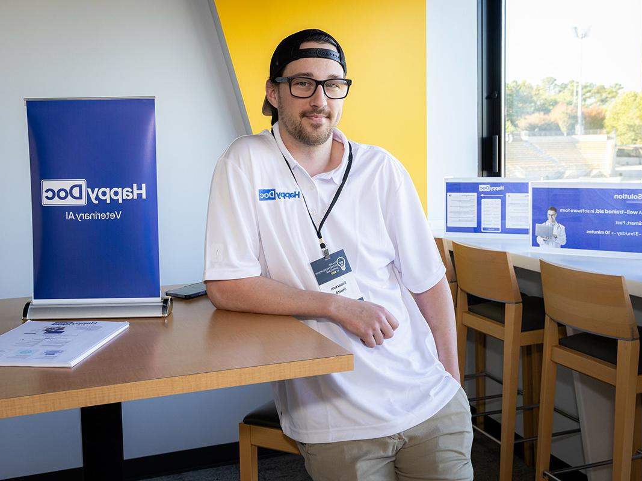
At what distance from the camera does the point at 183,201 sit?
3180 mm

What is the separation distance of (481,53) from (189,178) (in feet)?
6.65

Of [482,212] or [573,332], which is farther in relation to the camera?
[482,212]

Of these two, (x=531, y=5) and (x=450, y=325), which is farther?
(x=531, y=5)

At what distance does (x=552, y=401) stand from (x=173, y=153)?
208 cm

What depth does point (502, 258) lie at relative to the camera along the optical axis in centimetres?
261

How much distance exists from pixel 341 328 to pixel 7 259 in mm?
2039

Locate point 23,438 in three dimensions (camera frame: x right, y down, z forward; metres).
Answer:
(-1.40, 0.93, 2.95)

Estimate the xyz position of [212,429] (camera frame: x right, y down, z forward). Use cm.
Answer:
(-56, 98, 325)

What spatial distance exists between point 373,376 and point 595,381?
4.48ft

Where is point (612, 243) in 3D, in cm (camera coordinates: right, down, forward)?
(122, 1, 261)

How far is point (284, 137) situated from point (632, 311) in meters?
1.22

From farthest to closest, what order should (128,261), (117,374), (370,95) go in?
1. (370,95)
2. (128,261)
3. (117,374)

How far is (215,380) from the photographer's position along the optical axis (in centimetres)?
110

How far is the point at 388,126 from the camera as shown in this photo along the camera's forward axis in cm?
353

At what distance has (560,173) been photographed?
3.49 meters

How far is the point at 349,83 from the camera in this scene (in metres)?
1.76

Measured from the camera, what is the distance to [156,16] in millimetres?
3061

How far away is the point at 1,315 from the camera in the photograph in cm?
157

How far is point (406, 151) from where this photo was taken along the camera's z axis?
3.61 meters

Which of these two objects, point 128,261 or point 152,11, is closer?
point 128,261

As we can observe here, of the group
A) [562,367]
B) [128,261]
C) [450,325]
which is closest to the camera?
[128,261]

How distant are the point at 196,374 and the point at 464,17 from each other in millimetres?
3354
